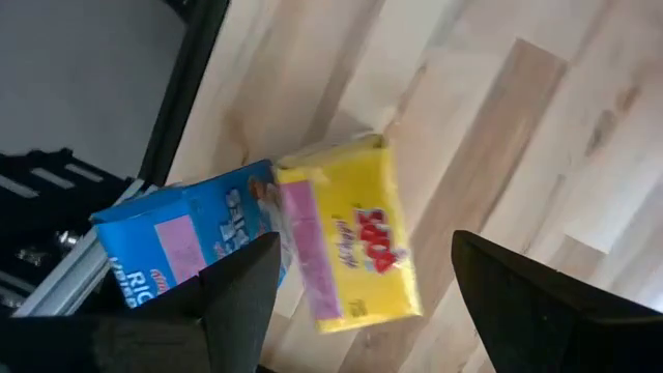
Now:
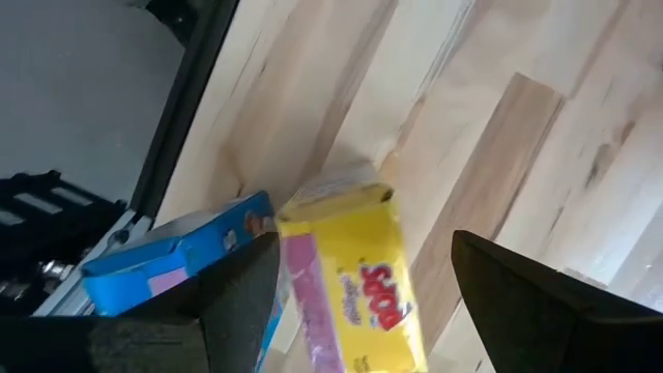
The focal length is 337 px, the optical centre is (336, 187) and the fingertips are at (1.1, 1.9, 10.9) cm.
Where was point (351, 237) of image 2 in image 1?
[347, 183]
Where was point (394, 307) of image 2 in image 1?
[387, 251]
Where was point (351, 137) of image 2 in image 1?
[353, 105]
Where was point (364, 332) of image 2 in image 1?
[359, 275]
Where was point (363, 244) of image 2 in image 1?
[358, 189]
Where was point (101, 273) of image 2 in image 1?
[111, 220]
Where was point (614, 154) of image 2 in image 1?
[617, 122]
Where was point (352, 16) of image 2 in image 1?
out of view
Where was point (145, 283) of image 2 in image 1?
[152, 228]
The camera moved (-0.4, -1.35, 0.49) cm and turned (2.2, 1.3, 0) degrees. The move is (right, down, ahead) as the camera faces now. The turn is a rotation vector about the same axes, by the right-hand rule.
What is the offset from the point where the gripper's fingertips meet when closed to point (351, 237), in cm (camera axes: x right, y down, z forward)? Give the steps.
Same point in image 1: (347, 183)
Lens distortion: small
Without the rotation = (347, 183) rotated by (-2.2, -1.3, 0) degrees = (339, 196)
Shift in y = 196 - 237 = -41 px
Pixels from centre = 196 - 187 = 9 px
Depth = (focal length · move down - pixels from centre · move ahead) / shift = (337 · (-1.35) - 9 · 0.49) / (-41) = (-454.95 - 4.41) / (-41) = -459.36 / (-41) = 11.2 cm
Right of the camera = (x - centre x) · depth / focal length = (351 - 336) · 11.2 / 337 = 0.5 cm
Down from the camera = (y - centre y) · depth / focal length = (237 - 187) · 11.2 / 337 = 1.7 cm
Offset = (right, down, depth) - fingertips = (0.5, 1.7, 11.2) - (1.1, 1.9, 10.9) = (-0.6, -0.2, 0.3) cm
Between the fingers? yes
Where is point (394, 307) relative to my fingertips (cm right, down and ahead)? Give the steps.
Same point in image 1: (387, 251)
Lens distortion: small
Without the rotation = (387, 251) rotated by (-2.2, -1.3, 0) degrees = (380, 264)
Shift in y = 264 - 307 = -43 px
Pixels from centre = 264 - 187 = 77 px
Depth = (focal length · move down - pixels from centre · move ahead) / shift = (337 · (-1.35) - 77 · 0.49) / (-43) = (-454.95 - 37.73) / (-43) = -492.68 / (-43) = 11.5 cm
Right of the camera = (x - centre x) · depth / focal length = (394 - 336) · 11.5 / 337 = 2.0 cm
Down from the camera = (y - centre y) · depth / focal length = (307 - 187) · 11.5 / 337 = 4.1 cm
Offset = (right, down, depth) - fingertips = (2.0, 4.1, 11.5) - (1.1, 1.9, 10.9) = (0.9, 2.2, 0.6) cm
Between the fingers? no
